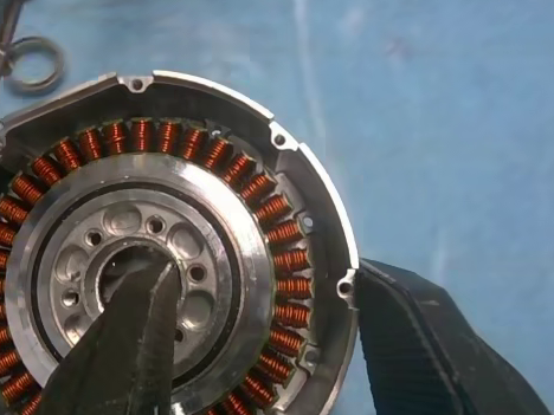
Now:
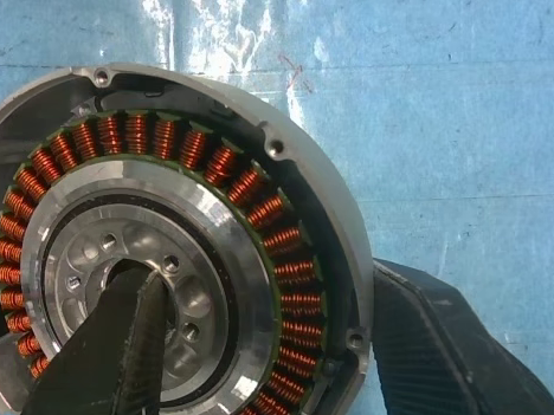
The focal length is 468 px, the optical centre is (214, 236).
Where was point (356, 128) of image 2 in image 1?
[452, 78]
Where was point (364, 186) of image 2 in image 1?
[465, 121]
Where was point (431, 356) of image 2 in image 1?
on the gripper
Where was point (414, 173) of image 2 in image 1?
[504, 113]
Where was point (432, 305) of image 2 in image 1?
on the gripper
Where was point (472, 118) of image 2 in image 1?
[542, 74]
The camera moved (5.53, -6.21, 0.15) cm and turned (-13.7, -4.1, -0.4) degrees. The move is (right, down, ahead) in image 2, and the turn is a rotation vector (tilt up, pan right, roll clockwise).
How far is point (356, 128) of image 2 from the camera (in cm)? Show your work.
Match in image 1: (452, 78)
Lens distortion: small
With the camera's turn undone = (452, 78) rotated by (13.7, 4.1, 0.4) degrees = (531, -69)
Shift in y = -69 − 128 = -197 px
Pixels from centre = -69 − 236 = -305 px
Depth = (focal length × move down − pixels from centre × move ahead) / shift = (468 × (-6.21) − (-305) × 0.15) / (-197) = (-2906.28 − (-45.75)) / (-197) = -2860.53 / (-197) = 14.5 cm
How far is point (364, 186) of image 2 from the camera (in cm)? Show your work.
Match in image 1: (465, 121)
Lens distortion: small
With the camera's turn undone = (465, 121) rotated by (13.7, 4.1, 0.4) degrees = (539, -14)
Shift in y = -14 − 186 = -200 px
Pixels from centre = -14 − 236 = -250 px
Depth = (focal length × move down − pixels from centre × move ahead) / shift = (468 × (-6.21) − (-250) × 0.15) / (-200) = (-2906.28 − (-37.5)) / (-200) = -2868.78 / (-200) = 14.3 cm
